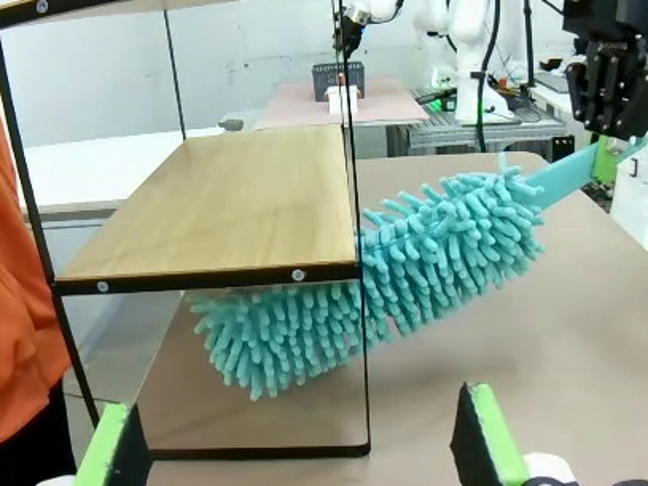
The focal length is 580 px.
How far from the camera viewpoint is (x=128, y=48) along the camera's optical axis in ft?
9.06

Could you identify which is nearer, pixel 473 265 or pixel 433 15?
pixel 473 265

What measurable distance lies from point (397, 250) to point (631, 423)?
0.799 ft

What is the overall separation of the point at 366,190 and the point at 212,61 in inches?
112.00

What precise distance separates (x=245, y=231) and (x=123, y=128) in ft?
8.32

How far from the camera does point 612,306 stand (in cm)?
57.3

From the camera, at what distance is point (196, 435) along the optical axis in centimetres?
44.1

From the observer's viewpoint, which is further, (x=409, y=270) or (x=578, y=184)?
(x=578, y=184)

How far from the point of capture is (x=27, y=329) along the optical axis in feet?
1.87

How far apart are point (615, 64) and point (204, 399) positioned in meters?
0.45

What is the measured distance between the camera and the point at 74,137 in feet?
7.14

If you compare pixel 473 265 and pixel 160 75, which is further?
pixel 160 75

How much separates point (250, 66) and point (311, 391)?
3.31 m

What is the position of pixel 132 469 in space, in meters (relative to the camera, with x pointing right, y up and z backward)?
(-0.044, -0.054, -0.123)

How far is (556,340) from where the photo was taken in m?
0.53

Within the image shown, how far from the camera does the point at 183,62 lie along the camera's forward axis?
347.9cm

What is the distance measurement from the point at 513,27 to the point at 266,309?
2.72 metres

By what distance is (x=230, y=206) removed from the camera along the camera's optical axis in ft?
1.49

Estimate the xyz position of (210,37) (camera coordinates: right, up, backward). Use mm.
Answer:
(-693, 1301, -3433)

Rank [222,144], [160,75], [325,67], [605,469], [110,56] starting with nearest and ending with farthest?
[605,469]
[222,144]
[325,67]
[110,56]
[160,75]

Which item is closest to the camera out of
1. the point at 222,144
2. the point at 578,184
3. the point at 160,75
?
the point at 578,184

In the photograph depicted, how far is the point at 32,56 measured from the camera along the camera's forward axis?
6.094 ft

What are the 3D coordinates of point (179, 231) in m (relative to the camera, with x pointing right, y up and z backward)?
(-0.106, 0.008, -0.412)
